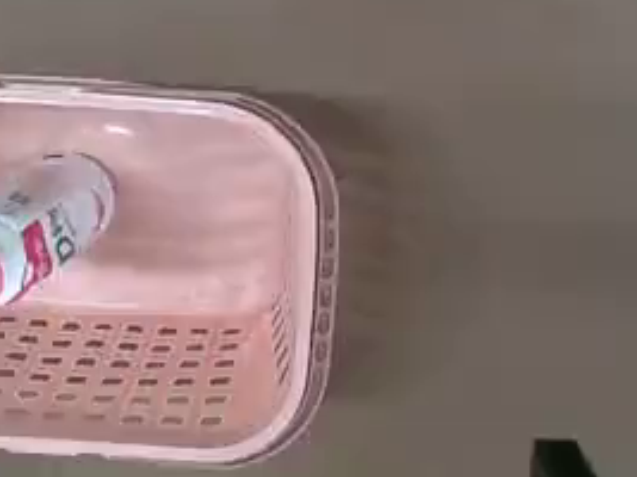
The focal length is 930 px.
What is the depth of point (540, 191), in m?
0.64
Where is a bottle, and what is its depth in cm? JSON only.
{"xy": [53, 211], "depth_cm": 52.0}
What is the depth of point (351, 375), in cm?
66.2
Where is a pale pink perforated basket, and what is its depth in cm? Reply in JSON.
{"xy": [180, 342], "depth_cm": 61.4}
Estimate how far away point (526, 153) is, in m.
0.64
